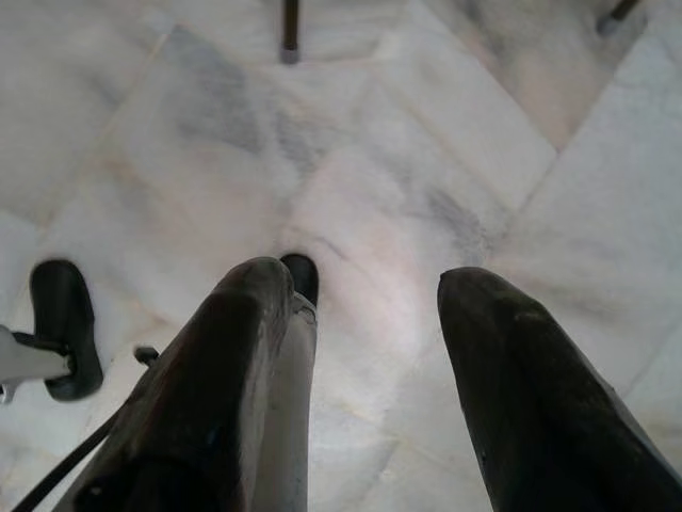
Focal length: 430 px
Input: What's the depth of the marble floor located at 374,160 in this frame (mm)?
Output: 620 mm
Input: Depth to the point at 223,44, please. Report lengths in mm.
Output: 588 mm
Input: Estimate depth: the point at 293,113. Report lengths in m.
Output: 0.605 m
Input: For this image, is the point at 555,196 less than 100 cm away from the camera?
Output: yes
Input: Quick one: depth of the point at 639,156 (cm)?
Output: 64.7 cm
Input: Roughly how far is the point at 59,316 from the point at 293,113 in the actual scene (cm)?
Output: 42.0 cm
